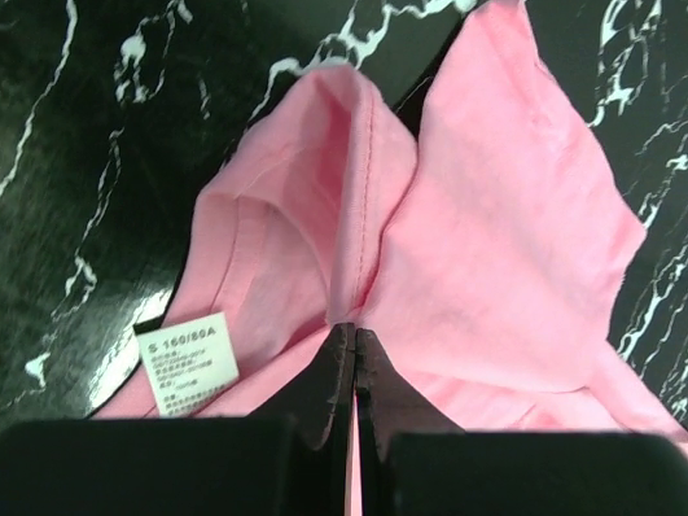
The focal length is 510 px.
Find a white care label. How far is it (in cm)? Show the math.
Pixel: (189, 363)
Endpoints: (149, 377), (233, 355)
Apparent span = sqrt((233 - 149)^2 + (377 - 355)^2) = 87 px
Actual span: about 3.0 cm
Depth = focal length * actual span / apparent span = 510 * 3.0 / 87 = 17.6 cm
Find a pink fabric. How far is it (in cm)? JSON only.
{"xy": [478, 243], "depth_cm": 22.9}
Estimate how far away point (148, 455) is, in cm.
3.3
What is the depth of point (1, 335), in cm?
15.4
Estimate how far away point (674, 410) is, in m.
0.420
